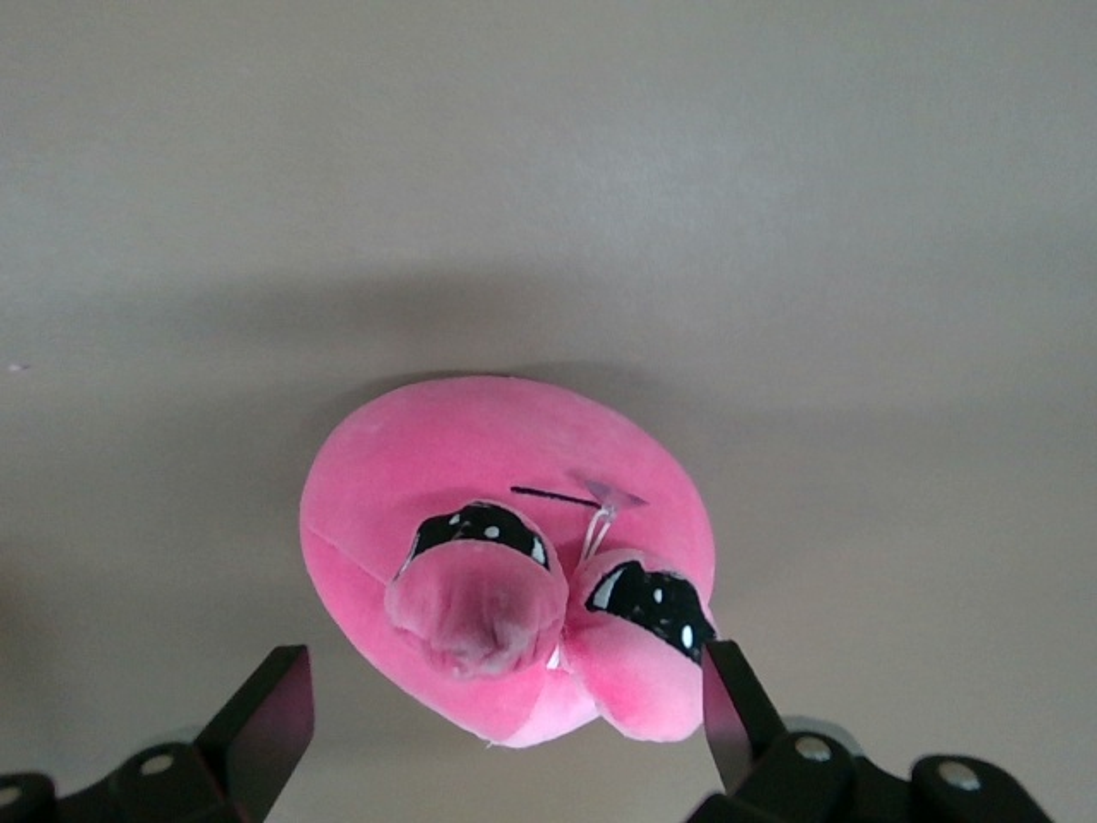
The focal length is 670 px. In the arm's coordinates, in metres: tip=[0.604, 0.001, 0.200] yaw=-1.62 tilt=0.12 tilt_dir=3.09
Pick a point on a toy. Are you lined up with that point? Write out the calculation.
Toy: at (508, 544)
Where the gripper would land: (512, 614)
Gap right in the image ≈ -0.002 m
Gap up in the image ≈ 0.012 m
Image right, in the arm's axes = (cos(yaw), sin(yaw)) = (cos(-1.62), sin(-1.62)) = (-0.049, -0.999)
Image up, in the arm's axes = (-sin(yaw), cos(yaw)) = (0.999, -0.049)
Move = gap right × image right + gap up × image up = -0.002 × (-0.049, -0.999) + 0.012 × (0.999, -0.049) = (0.012, 0.001) m
Target = tip + move = (0.604, 0.001) + (0.012, 0.001) = (0.616, 0.002) m
Distance to move = √(0.012² + 0.001²) = 0.012 m
Lined up (within 0.02 m)? 0.012 < 0.02, so yes
